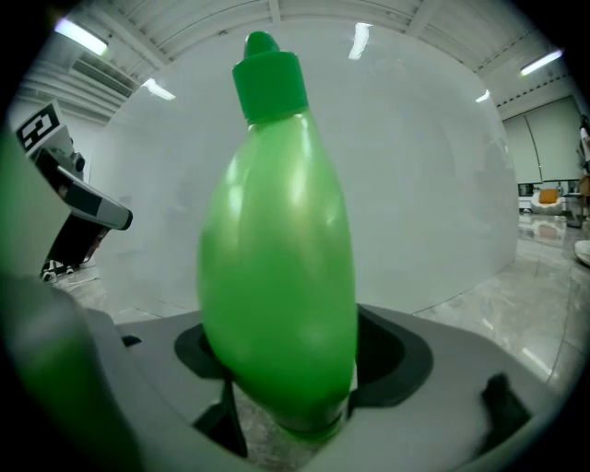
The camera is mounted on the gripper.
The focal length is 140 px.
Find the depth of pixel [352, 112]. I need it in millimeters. Depth: 215 millimeters.
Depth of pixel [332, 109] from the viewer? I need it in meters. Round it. Roughly 0.22 meters from the viewpoint.
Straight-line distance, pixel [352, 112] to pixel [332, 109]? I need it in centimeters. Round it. Best guess: 4 centimeters.
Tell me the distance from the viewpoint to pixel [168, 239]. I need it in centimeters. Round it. Pixel [168, 239] sits about 20 centimeters away.
